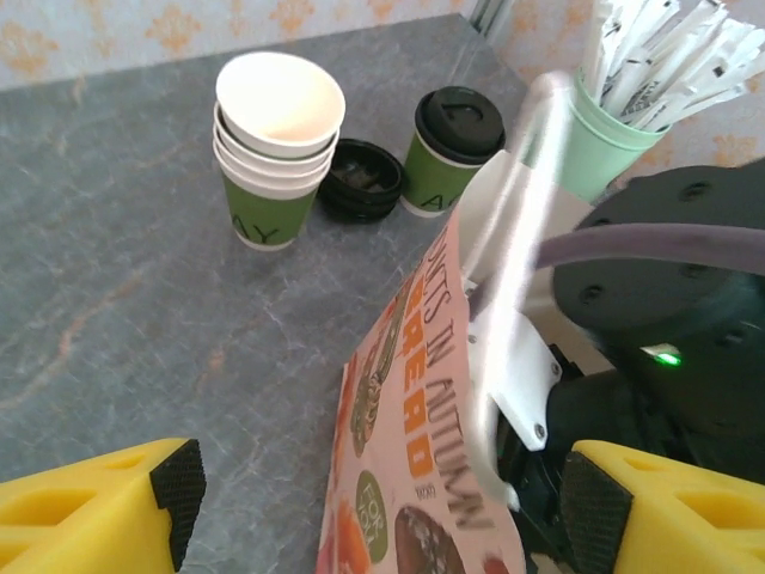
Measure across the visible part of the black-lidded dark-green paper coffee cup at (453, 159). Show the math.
Actual size ~ 12.4 cm
Edges: (442, 212), (468, 89)
Size in pixels = sqrt((468 - 442)**2 + (212 - 89)**2) = 126 px
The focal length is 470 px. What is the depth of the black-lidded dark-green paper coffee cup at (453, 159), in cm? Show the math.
Distance from the camera = focal length * actual size / size in pixels = 470 * 12.4 / 126 = 46.3 cm
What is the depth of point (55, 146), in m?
0.439
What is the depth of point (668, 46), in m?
0.418
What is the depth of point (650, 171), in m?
0.656
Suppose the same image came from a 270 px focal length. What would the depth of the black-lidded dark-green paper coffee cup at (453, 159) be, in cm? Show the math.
Distance from the camera = focal length * actual size / size in pixels = 270 * 12.4 / 126 = 26.6 cm
